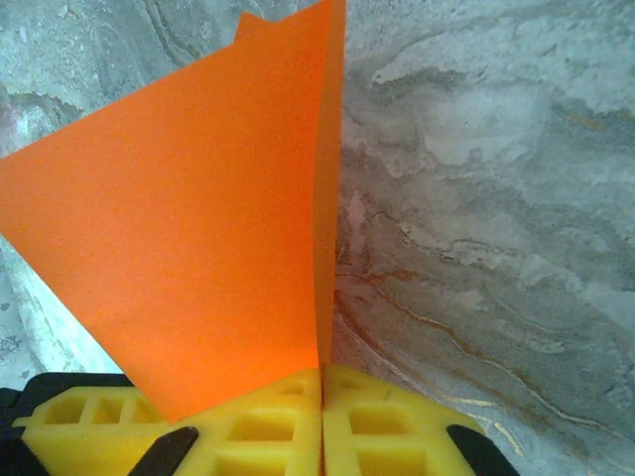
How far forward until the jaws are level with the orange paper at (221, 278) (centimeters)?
0.9 cm.

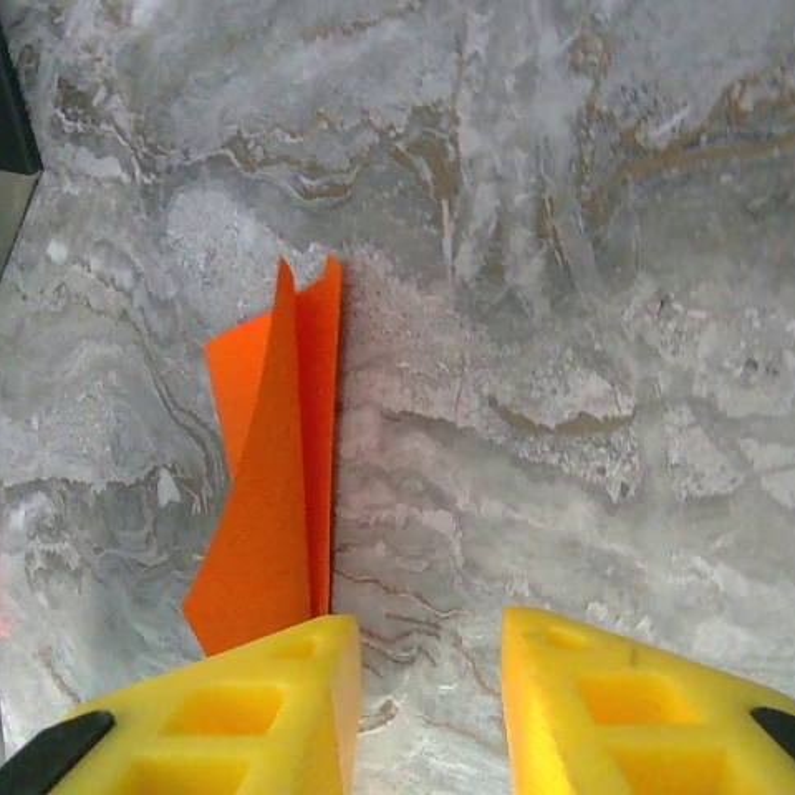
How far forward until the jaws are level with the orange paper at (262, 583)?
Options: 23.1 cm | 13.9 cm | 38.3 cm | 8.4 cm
8.4 cm

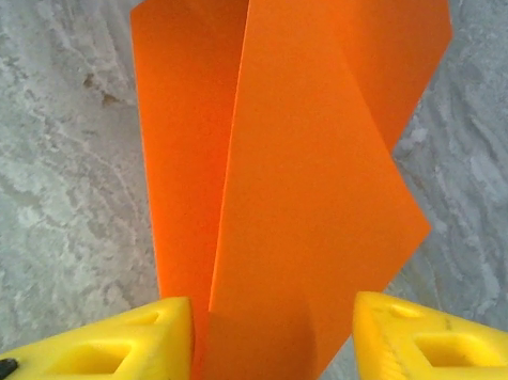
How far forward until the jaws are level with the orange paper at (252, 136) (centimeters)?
1.2 cm.

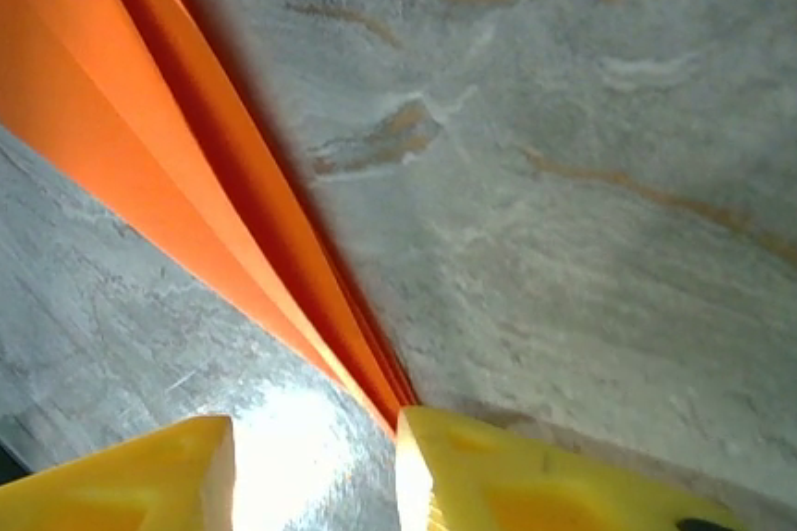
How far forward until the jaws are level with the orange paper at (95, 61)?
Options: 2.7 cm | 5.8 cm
5.8 cm

